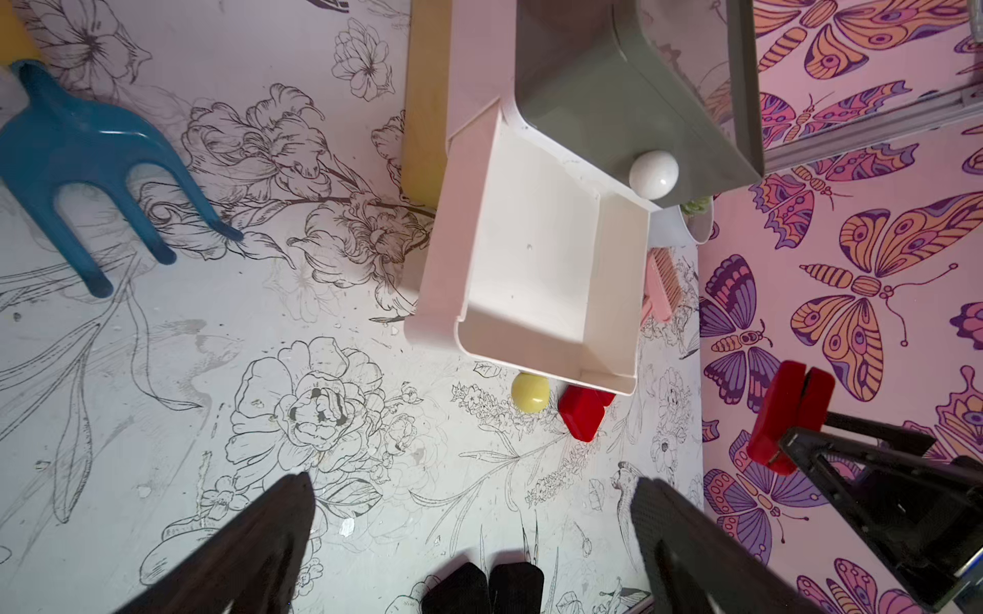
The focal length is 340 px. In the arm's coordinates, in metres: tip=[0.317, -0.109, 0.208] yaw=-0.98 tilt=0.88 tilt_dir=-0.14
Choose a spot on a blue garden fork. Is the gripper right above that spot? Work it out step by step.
Blue garden fork: pixel (90, 160)
Spot straight below the gripper: (300, 409)
Offset right in the picture: about -0.117 m
Offset up in the picture: about 0.136 m
Picture right, in the arm's axes = (cos(yaw), sin(yaw)) = (cos(-0.98), sin(-0.98)) = (0.557, -0.830)
Picture up, in the arm's axes = (-sin(yaw), cos(yaw)) = (0.830, 0.557)
Move = offset right * picture right + offset up * picture up = -0.117 * (0.557, -0.830) + 0.136 * (0.830, 0.557) = (0.048, 0.173) m
New position = tip + move = (0.317, -0.109) + (0.048, 0.173) = (0.365, 0.064) m
Distance to move = sqrt(0.048^2 + 0.173^2) = 0.180 m
Lined up (within 0.02 m)? 0.180 >= 0.02, so no
